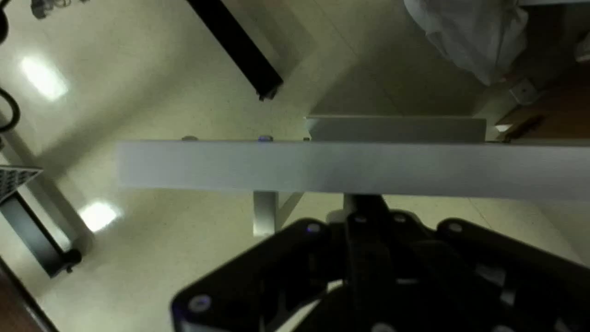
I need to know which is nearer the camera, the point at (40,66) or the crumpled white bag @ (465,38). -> crumpled white bag @ (465,38)
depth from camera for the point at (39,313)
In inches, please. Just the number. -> 44.2
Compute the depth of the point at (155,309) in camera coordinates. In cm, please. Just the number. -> 109.6
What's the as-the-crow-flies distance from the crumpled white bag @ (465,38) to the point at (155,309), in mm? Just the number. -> 1192
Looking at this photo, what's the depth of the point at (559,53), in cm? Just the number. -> 90.5
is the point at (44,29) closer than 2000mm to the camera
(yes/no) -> yes
